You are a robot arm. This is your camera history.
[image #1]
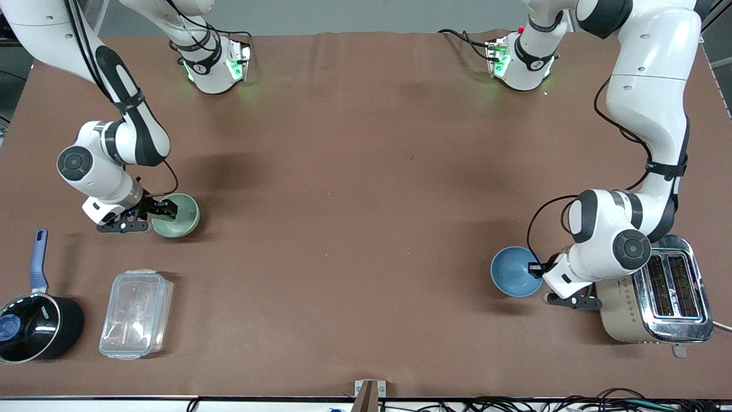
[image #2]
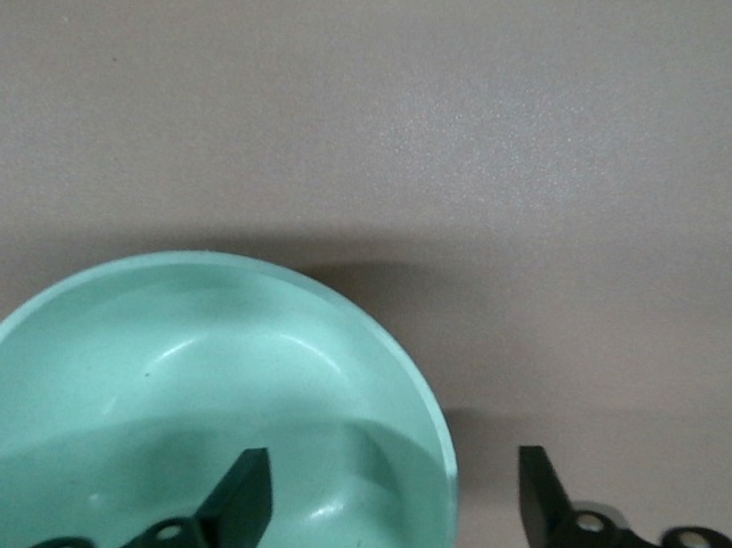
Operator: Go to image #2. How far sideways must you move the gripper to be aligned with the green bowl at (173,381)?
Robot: 2.9 inches left
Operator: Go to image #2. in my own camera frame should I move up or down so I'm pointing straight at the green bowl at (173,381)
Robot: Up
